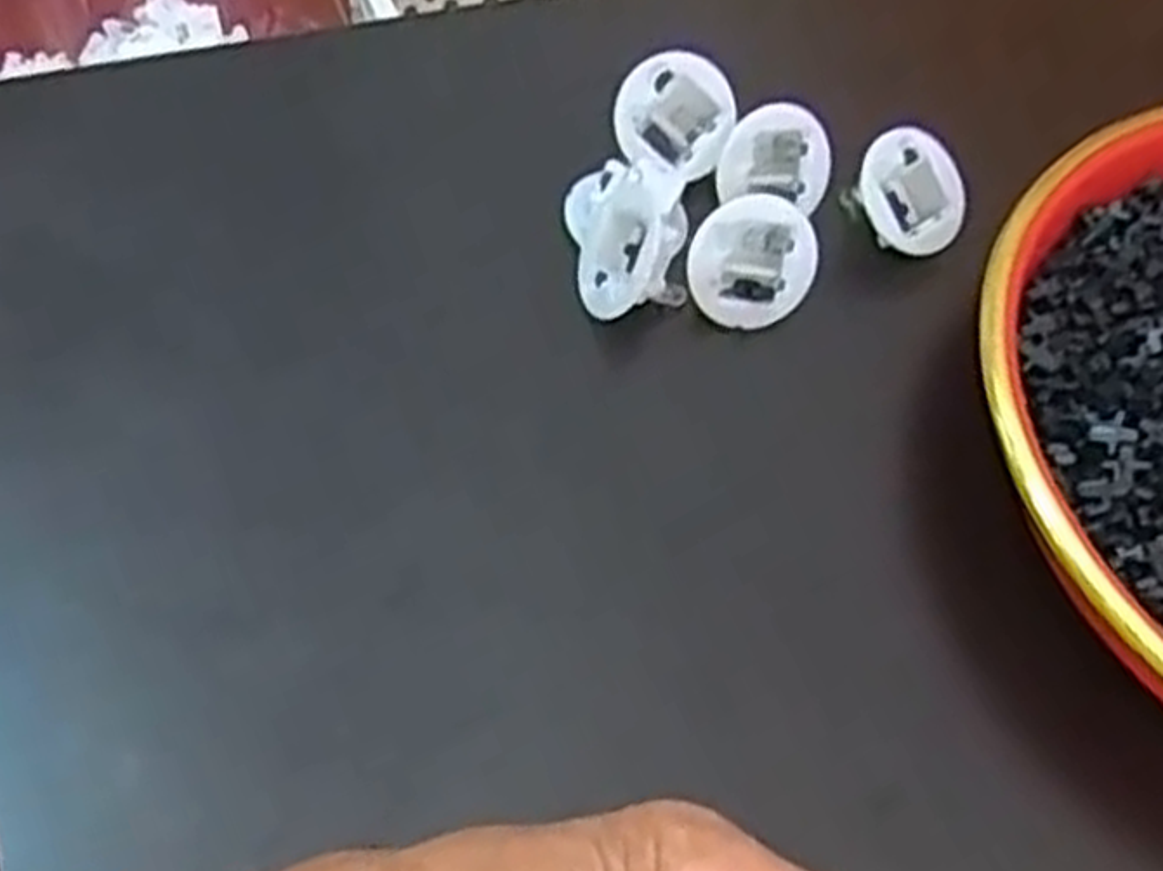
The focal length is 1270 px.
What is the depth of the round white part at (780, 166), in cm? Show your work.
Opposite edges: (716, 165), (831, 165)
Real size ≈ 3.1 cm
Size in pixels = 831 − 716 = 115 px
Distance = focal length × real size ÷ size in pixels = 1270 × 3.1 ÷ 115 = 34.2 cm
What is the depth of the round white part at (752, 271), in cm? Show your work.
Opposite edges: (751, 194), (751, 332)
Real size ≈ 3.5 cm
Size in pixels = 332 − 194 = 138 px
Distance = focal length × real size ÷ size in pixels = 1270 × 3.5 ÷ 138 = 32.2 cm
